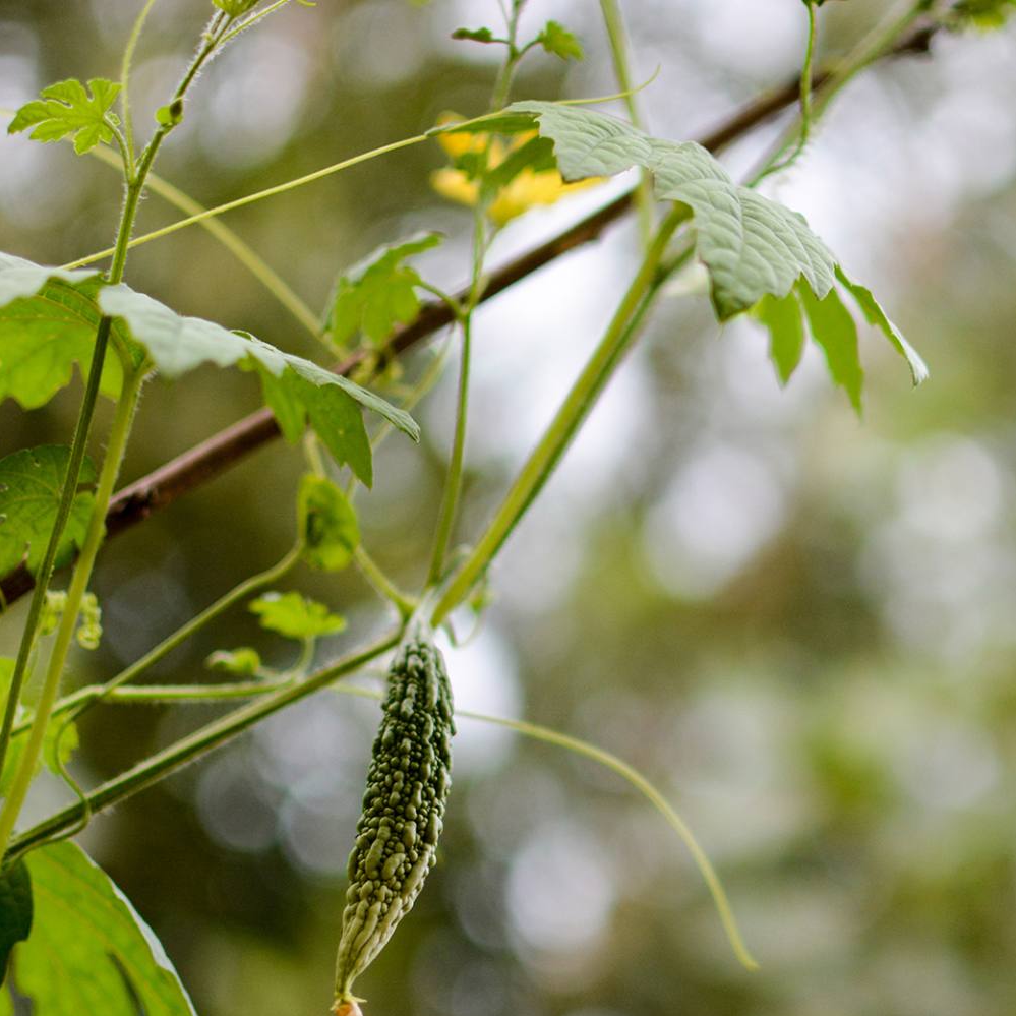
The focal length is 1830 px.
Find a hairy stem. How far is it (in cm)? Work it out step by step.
Pixel: (560, 424)
Edge pixels: (436, 626), (678, 217)
Span in pixels = sqrt((678 - 436)^2 + (626 - 217)^2) = 475 px
True span ≈ 8.3 cm
Depth = focal length * true span / span in pixels = 1830 * 8.3 / 475 = 32.0 cm
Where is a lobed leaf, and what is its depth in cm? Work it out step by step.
Pixel: (732, 239)
Edge pixels: (526, 102), (916, 383)
Span in pixels = sqrt((916 - 526)^2 + (383 - 102)^2) = 481 px
True span ≈ 7.0 cm
Depth = focal length * true span / span in pixels = 1830 * 7.0 / 481 = 26.6 cm
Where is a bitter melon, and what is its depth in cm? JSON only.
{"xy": [397, 813], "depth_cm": 25.9}
